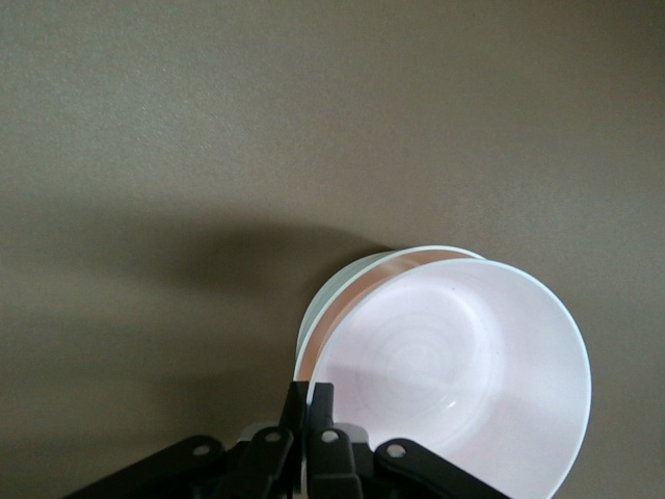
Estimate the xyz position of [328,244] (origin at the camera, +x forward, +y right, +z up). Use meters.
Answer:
(0.204, -0.003, 0.005)

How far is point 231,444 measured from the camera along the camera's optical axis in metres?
0.211

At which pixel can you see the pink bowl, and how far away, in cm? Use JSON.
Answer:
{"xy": [447, 364], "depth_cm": 20.4}

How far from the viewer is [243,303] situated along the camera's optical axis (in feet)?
0.647

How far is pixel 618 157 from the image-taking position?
25.2 centimetres

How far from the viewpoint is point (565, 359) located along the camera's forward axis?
168 mm

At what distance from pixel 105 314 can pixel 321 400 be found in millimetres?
107

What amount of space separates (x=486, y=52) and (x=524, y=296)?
131 millimetres

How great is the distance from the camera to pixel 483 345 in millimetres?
200

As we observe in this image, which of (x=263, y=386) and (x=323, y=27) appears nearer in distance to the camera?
(x=323, y=27)

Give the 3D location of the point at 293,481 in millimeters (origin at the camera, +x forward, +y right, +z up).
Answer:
(127, -13, -72)

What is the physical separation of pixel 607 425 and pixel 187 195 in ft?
1.105

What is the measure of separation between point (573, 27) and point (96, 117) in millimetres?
248

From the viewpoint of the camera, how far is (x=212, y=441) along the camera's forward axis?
0.114 metres

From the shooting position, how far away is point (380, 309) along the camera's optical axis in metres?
0.193

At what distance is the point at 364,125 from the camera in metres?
0.197

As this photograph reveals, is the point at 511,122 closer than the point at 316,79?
No

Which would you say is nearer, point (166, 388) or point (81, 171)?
point (81, 171)
